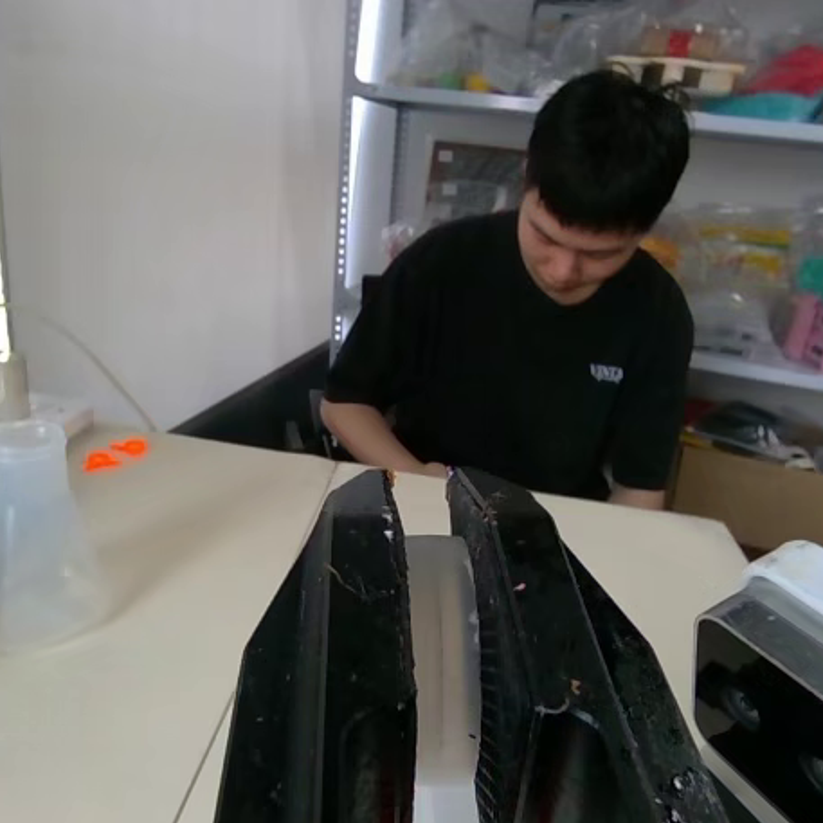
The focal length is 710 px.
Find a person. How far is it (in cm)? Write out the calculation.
Position in the image: (542, 352)
Edge pixels: (398, 255), (683, 298)
Apparent span = sqrt((683 - 398)^2 + (298 - 255)^2) = 288 px
True span: about 39.7 cm
Distance from the camera = focal length * true span / apparent span = 710 * 39.7 / 288 = 97.9 cm
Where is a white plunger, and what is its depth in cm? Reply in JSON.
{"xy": [440, 683], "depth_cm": 7.8}
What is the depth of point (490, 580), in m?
0.07
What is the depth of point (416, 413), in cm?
105.5
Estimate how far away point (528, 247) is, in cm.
87.2
